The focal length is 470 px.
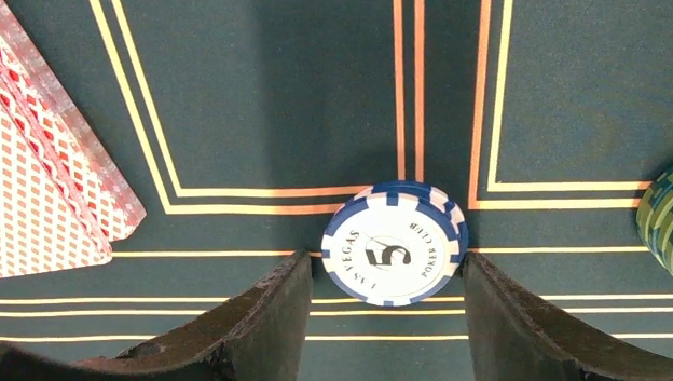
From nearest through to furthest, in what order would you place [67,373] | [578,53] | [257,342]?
[67,373] → [257,342] → [578,53]

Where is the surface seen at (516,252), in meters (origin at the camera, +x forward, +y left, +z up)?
(0.140, -0.056, -0.019)

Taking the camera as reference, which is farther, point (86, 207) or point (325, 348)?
point (325, 348)

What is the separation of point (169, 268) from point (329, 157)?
0.070 metres

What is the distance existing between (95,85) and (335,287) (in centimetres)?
9.0

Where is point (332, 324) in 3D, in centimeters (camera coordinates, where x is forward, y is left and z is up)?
(16.6, 0.1, -4.8)

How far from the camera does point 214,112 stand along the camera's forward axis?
129 millimetres

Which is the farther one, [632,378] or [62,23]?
[62,23]

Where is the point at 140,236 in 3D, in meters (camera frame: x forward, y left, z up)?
(0.155, 0.061, -0.015)

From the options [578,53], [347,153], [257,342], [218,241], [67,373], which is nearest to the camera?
[67,373]

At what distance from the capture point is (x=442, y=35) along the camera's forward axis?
4.33 inches

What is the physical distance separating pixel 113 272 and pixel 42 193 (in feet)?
0.135

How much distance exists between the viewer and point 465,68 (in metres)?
0.113

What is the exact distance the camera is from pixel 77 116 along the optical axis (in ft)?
0.435

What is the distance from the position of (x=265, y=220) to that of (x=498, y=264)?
0.074 m

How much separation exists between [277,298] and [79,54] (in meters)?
0.080

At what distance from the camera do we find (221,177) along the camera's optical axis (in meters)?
0.139

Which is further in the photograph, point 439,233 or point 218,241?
point 218,241

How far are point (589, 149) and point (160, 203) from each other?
125 mm

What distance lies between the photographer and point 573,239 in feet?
0.442

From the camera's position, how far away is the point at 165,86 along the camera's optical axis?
0.416ft

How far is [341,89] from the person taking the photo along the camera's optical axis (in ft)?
0.395

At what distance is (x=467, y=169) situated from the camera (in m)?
0.128
